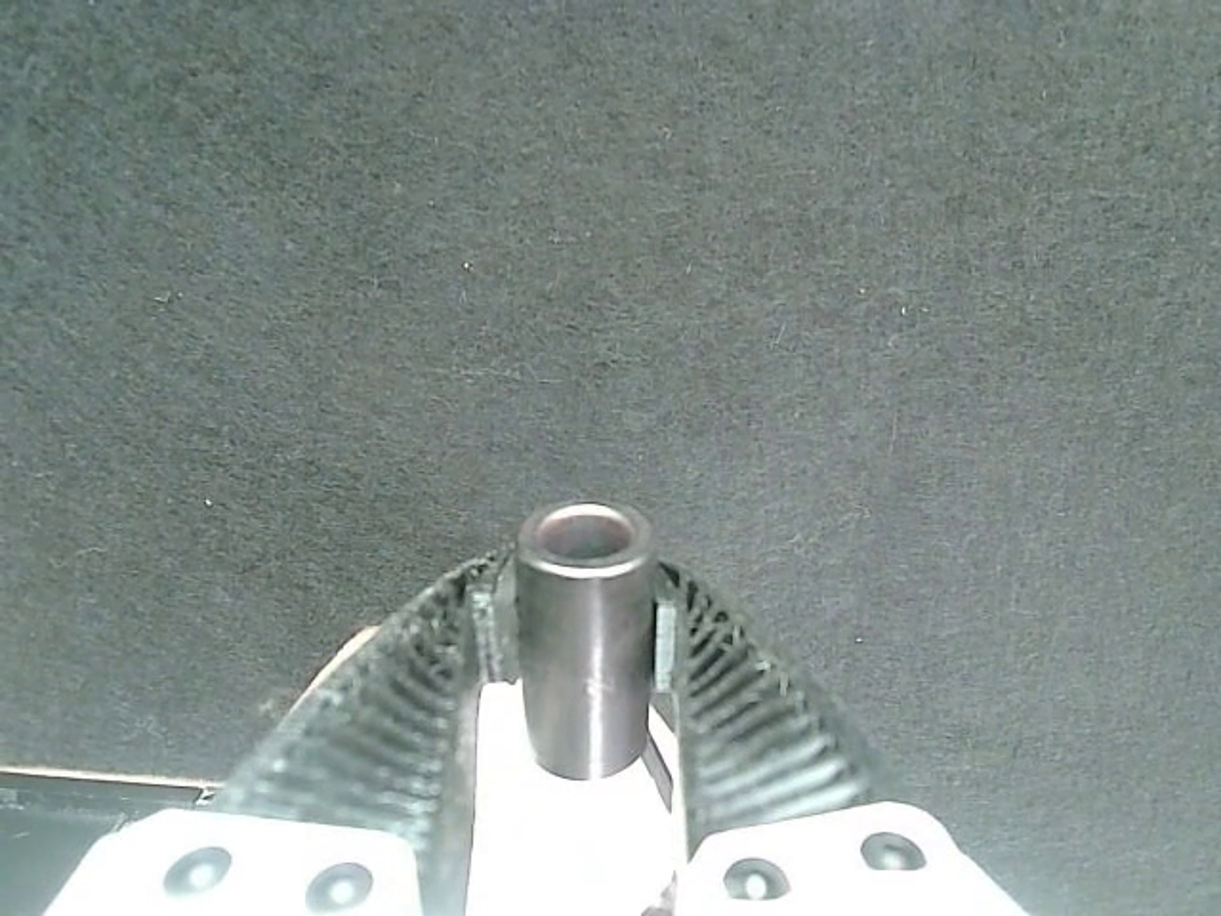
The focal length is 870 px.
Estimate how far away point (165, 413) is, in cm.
22.1
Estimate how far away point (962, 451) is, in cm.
23.1
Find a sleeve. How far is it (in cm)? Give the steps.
Position in the image: (588, 651)
Edges: (588, 504), (588, 779)
Size in the image = 779 − 504 = 275 px
Physical size ≈ 4.1 cm
Distance = focal length × physical size / size in the image = 870 × 4.1 / 275 = 13.0 cm
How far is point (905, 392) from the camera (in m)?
0.225
